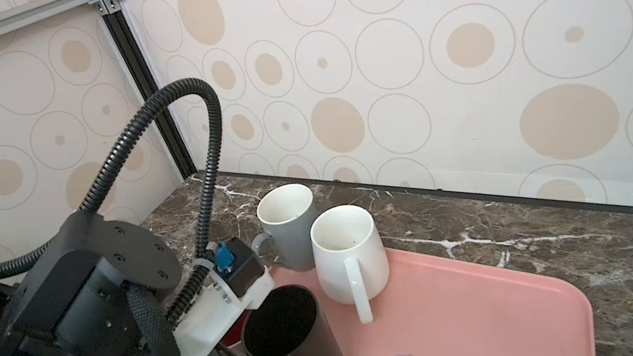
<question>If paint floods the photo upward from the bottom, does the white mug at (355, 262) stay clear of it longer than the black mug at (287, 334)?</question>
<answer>yes</answer>
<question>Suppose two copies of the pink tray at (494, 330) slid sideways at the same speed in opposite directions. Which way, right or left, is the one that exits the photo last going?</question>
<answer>left</answer>
